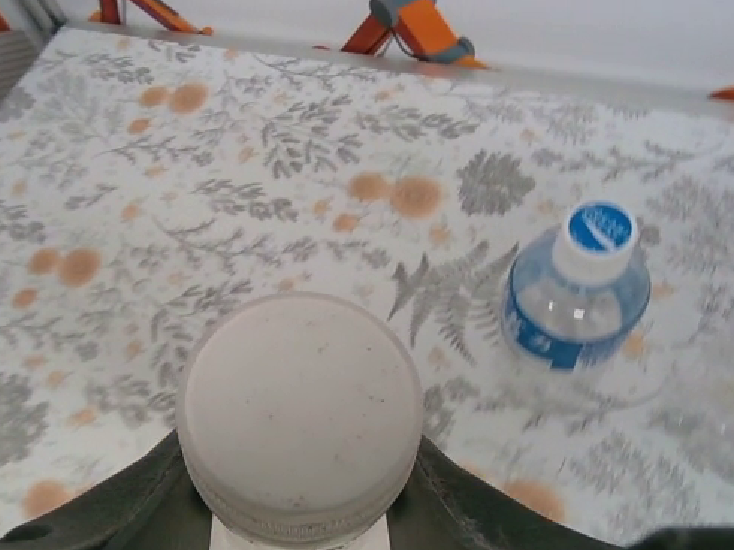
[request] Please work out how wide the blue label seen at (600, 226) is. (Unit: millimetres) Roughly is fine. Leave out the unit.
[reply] 24
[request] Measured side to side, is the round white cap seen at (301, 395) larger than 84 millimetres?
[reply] No
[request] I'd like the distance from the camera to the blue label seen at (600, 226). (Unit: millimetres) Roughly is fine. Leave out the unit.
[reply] 242
